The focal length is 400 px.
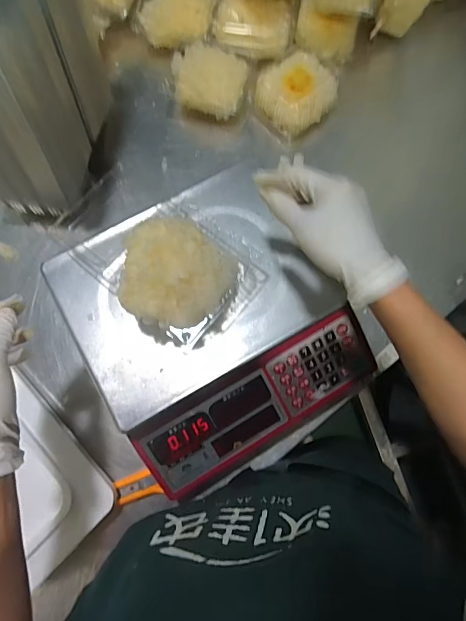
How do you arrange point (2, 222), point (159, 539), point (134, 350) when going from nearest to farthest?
point (159, 539)
point (134, 350)
point (2, 222)

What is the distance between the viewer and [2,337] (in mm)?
337

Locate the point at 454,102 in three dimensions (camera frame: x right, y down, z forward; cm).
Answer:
(36.8, -34.6, 67.1)

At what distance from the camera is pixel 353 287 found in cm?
32.5

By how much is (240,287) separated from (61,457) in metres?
0.294

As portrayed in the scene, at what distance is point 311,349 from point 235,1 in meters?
0.569

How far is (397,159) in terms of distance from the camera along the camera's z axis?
631mm

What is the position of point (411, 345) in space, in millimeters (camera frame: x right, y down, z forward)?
(143, 28, 323)

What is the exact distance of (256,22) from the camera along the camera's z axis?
637 mm

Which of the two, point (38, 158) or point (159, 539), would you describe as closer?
point (159, 539)

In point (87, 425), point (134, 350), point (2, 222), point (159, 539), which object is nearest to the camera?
point (159, 539)

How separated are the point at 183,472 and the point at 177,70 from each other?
0.576 metres

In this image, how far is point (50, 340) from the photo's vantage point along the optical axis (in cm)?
56.1

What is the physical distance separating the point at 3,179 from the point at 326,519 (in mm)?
531

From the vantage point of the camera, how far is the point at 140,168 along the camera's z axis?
62.7cm

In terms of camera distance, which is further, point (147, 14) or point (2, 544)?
point (147, 14)

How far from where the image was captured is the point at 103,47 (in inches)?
26.19

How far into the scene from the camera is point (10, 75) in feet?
1.301

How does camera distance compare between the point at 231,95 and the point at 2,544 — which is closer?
the point at 2,544

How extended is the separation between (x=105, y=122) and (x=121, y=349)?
39.4 centimetres

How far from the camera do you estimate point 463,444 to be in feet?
1.070

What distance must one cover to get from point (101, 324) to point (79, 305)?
0.035 m

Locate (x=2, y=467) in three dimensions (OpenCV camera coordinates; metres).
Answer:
(-0.178, 0.121, 0.312)
